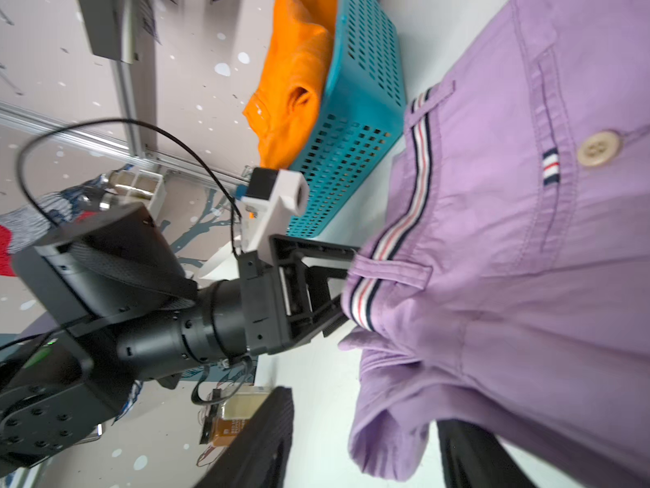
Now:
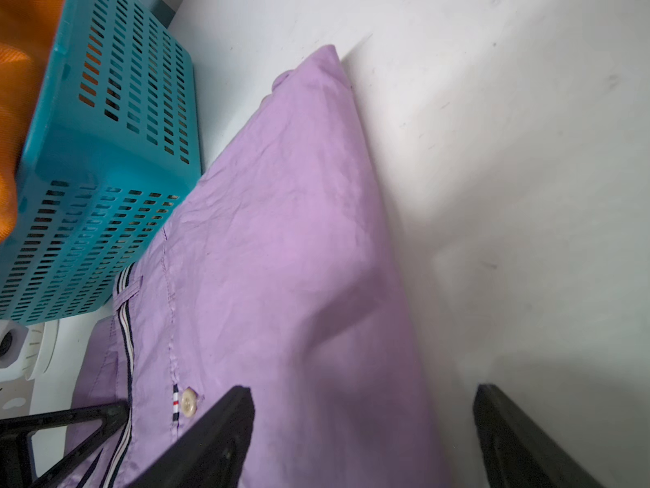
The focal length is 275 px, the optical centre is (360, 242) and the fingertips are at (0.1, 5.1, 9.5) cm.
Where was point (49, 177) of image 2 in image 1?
[329, 109]
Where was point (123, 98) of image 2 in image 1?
[366, 55]
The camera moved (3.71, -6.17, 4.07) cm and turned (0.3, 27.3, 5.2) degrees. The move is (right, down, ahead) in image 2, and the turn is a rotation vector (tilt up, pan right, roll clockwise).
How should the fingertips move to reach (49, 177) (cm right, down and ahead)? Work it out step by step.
Same point in image 1: (329, 109)
Lens distortion: small
Without the rotation = (329, 109) rotated by (-0.3, -27.3, -5.2) degrees = (161, 94)
Parallax in x = 161 − 49 = 112 px
Pixels from centre = 161 − 360 = -199 px
Depth = (focal length × move right − pixels from centre × move ahead) / parallax = (275 × 3.71 − (-199) × 4.07) / 112 = (1020.25 − (-809.93)) / 112 = 1830.18 / 112 = 16.3 cm
Right of the camera ≈ -18.5 cm
Down from the camera ≈ -3.6 cm
Offset = (right, down, depth) − fingertips = (-18.5, -3.6, 16.3) − (0.1, 5.1, 9.5) = (-18.6, -8.7, 6.8) cm
Between the fingers? no
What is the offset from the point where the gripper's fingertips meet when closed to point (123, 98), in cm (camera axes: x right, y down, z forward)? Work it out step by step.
Same point in image 1: (366, 55)
Lens distortion: small
Without the rotation = (366, 55) rotated by (-0.3, -27.3, -5.2) degrees = (206, 40)
Parallax in x = 206 − 123 = 83 px
Pixels from centre = 206 − 360 = -154 px
Depth = (focal length × move right − pixels from centre × move ahead) / parallax = (275 × 3.71 − (-154) × 4.07) / 83 = (1020.25 − (-626.78)) / 83 = 1647.03 / 83 = 19.8 cm
Right of the camera ≈ -17.1 cm
Down from the camera ≈ -9.7 cm
Offset = (right, down, depth) − fingertips = (-17.1, -9.7, 19.8) − (0.1, 5.1, 9.5) = (-17.2, -14.8, 10.3) cm
Between the fingers? no
